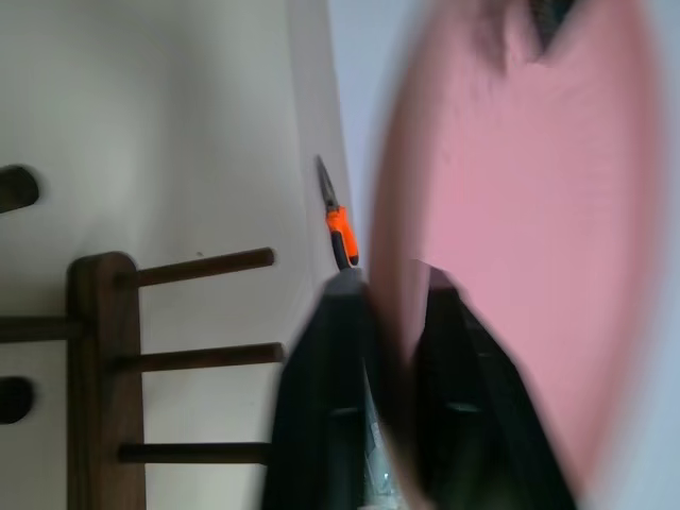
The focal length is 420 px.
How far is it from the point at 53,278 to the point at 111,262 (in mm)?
22

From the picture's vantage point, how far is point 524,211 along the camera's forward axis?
15.7 cm

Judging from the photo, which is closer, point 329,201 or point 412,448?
point 412,448

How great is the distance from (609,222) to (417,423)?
0.186 metres

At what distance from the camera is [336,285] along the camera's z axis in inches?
3.12

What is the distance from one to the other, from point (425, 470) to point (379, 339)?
2.2 centimetres

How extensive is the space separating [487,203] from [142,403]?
0.166 meters

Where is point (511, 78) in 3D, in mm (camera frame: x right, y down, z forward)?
(58, -58, 136)

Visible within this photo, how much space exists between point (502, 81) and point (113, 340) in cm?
17.9

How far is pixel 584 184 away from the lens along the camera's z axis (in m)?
0.185

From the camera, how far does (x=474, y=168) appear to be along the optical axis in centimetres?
13.4

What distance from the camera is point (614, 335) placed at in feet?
0.696

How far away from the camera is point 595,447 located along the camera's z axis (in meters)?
0.197

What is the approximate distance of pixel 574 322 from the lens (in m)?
0.190

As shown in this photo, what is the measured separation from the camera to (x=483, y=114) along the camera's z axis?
0.435ft

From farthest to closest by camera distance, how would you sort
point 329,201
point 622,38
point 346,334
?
point 329,201, point 622,38, point 346,334

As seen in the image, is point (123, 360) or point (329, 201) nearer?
point (123, 360)

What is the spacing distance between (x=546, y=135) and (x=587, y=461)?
0.147 metres

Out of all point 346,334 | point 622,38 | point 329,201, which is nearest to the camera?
point 346,334

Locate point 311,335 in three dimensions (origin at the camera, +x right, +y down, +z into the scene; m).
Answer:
(-0.004, 0.013, 0.068)

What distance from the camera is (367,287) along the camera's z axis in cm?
7.8

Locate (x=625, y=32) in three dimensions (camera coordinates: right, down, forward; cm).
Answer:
(11.2, -8.6, 16.0)

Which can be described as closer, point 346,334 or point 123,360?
point 346,334
